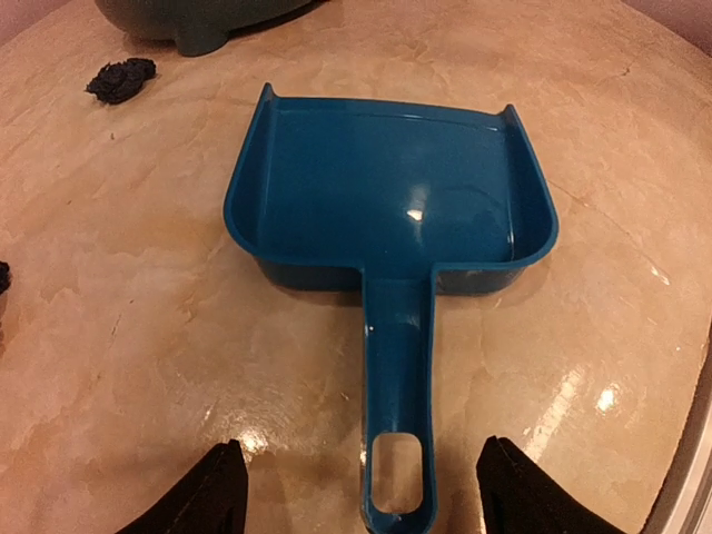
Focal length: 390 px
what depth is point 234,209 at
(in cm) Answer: Approx. 12.6 cm
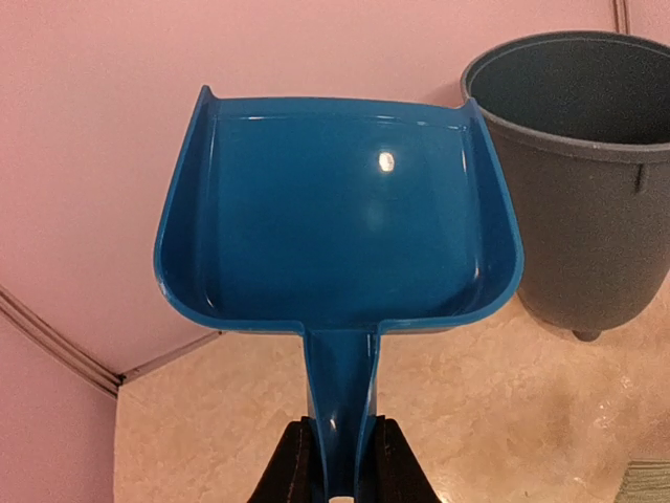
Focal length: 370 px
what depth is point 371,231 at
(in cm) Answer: Approx. 13.5 cm
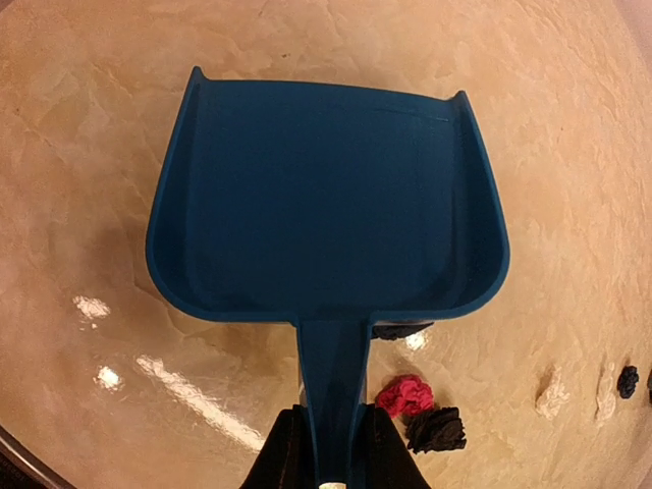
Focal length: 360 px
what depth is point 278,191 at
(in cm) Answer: Approx. 12.6 cm
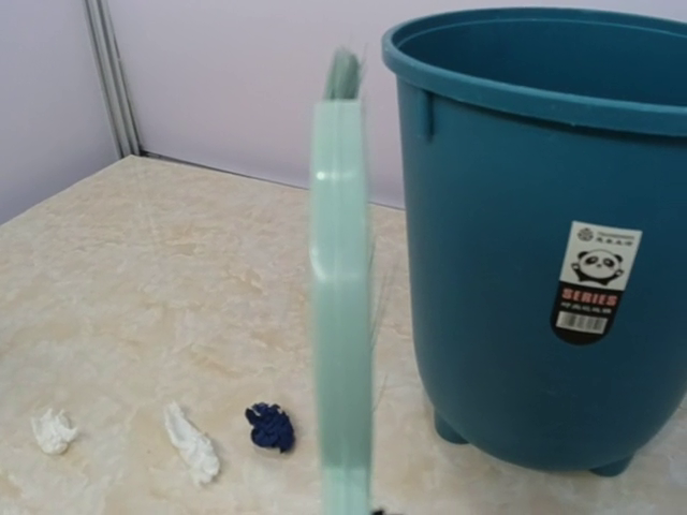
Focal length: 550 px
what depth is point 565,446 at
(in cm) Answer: Approx. 30.8 cm
